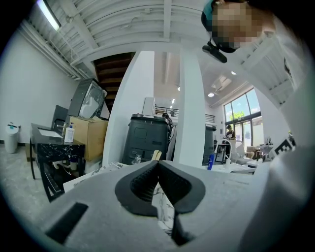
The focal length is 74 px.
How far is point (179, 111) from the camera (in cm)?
81.2
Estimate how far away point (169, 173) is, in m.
0.079
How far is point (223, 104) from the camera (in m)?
5.189
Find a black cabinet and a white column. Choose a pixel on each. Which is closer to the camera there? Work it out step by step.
Black cabinet: at (148, 138), depth ≈ 89.7 cm
White column: at (191, 113), depth ≈ 61.5 cm
Comparison: 61.5 < 89.7
Closer to the camera: white column
